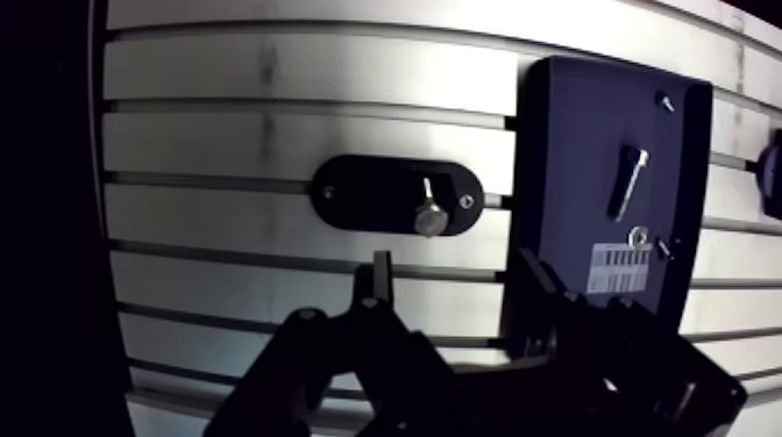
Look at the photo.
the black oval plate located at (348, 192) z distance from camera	26.1 cm
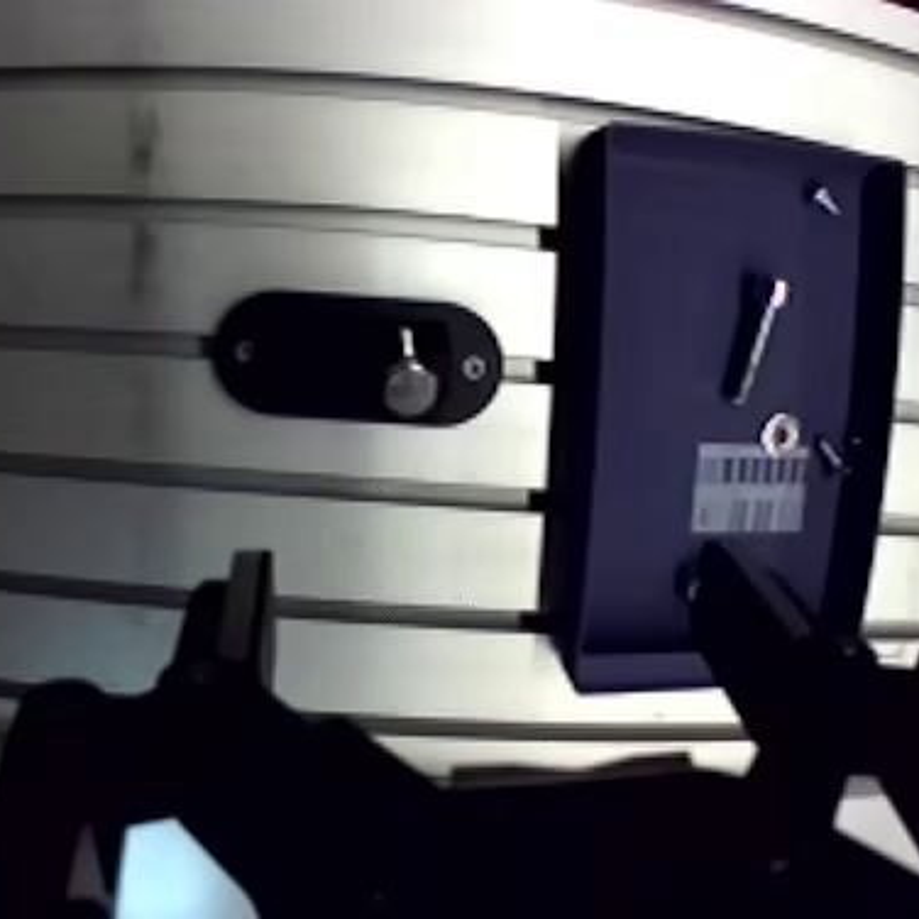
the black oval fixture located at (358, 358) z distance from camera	33.2 cm
